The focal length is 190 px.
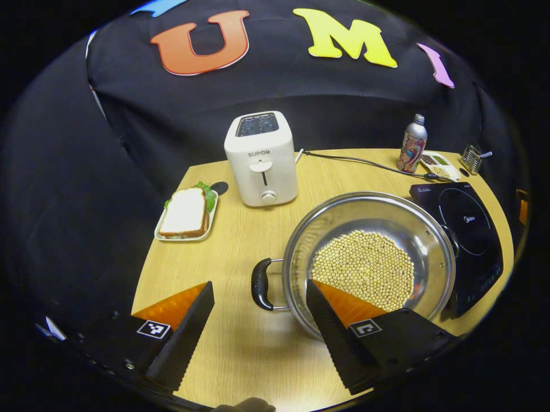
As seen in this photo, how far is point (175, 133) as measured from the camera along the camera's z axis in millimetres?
501

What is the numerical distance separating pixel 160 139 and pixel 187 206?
14.15 inches

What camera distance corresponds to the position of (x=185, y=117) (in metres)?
0.469

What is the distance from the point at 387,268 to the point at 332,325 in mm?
222

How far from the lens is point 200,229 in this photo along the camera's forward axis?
1.058 ft

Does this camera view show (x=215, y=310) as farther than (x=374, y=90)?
No

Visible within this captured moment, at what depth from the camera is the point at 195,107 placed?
1.471 feet

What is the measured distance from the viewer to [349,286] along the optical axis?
0.238m

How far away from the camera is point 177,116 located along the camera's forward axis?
0.458 m

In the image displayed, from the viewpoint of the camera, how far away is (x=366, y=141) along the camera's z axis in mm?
578

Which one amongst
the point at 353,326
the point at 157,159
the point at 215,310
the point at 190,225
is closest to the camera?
the point at 353,326

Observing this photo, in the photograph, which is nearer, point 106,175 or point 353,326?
point 353,326

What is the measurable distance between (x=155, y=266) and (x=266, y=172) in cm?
30.9

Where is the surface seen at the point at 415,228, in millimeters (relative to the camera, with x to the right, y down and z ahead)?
(238, 41, 242)

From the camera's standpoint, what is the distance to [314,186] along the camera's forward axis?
0.419 metres

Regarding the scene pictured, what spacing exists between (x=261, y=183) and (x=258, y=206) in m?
0.079

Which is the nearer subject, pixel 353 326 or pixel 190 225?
pixel 353 326

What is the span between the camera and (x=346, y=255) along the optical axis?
27.9 centimetres

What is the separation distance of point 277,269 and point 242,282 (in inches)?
2.47

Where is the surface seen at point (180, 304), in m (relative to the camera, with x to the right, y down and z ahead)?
(-0.061, 0.074, 0.092)

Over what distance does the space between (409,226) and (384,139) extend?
496 millimetres

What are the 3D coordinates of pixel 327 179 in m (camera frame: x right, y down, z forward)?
(0.130, -0.072, 0.432)

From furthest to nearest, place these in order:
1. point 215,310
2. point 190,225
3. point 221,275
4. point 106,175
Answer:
point 106,175, point 190,225, point 221,275, point 215,310
